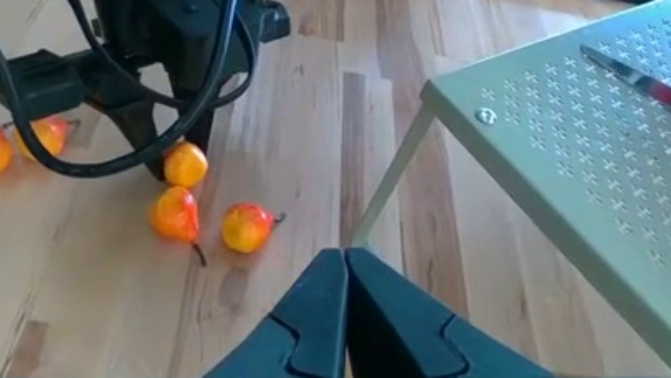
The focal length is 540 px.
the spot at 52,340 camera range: 28 cm
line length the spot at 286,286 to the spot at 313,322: 27 cm
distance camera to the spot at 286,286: 34 cm
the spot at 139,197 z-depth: 35 cm
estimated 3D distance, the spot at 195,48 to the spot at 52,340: 18 cm
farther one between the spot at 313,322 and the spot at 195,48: the spot at 195,48
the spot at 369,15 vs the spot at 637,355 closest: the spot at 637,355
